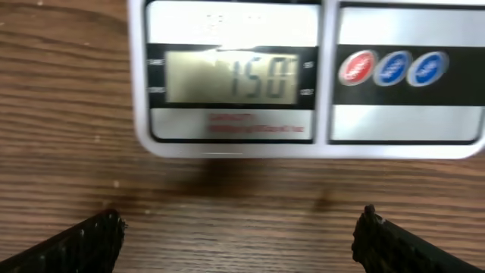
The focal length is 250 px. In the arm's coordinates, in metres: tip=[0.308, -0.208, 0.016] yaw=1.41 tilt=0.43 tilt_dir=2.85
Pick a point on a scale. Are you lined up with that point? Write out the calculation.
Scale: at (334, 79)
Where the gripper would land: (238, 205)
Offset right in the picture ≈ 0.038 m
Offset up in the picture ≈ 0.058 m
Picture right, in the arm's axes = (cos(yaw), sin(yaw)) = (cos(1.41), sin(1.41)) = (0.160, 0.987)
Picture up, in the arm's axes = (-sin(yaw), cos(yaw)) = (-0.987, 0.160)
Move = offset right * picture right + offset up * picture up = 0.038 * (0.160, 0.987) + 0.058 * (-0.987, 0.160) = (-0.051, 0.047) m
Goal = tip + move = (0.308, -0.208) + (-0.051, 0.047) = (0.257, -0.161) m
Distance to move = sqrt((-0.051)^2 + 0.047^2) = 0.069 m
Lined up (within 0.02 m)? 0.069 >= 0.02, so no
